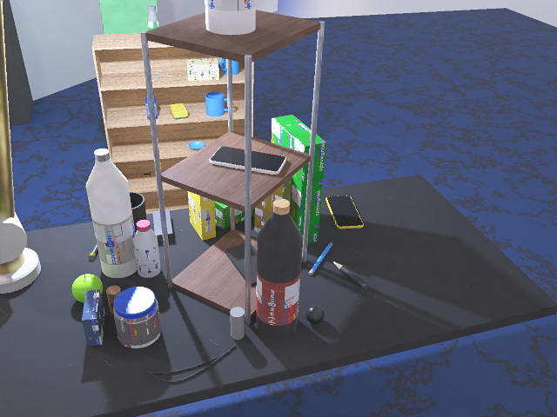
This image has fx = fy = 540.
The estimated depth of the bottle at (146, 250) from the camera is 122.6 cm.
In this image, the depth of point (227, 168) is roughly 111.7 cm.
In the comparison between point (128, 29) and point (376, 109), the closer to the camera is point (128, 29).
How much farther point (395, 133) is than the cylinder at (237, 322) from the camera: 236.2 cm.
Comparing the box at (93, 317) with point (41, 186), the nearer to the camera is the box at (93, 317).
The z-distance from the camera to point (0, 70) is 101.5 cm.
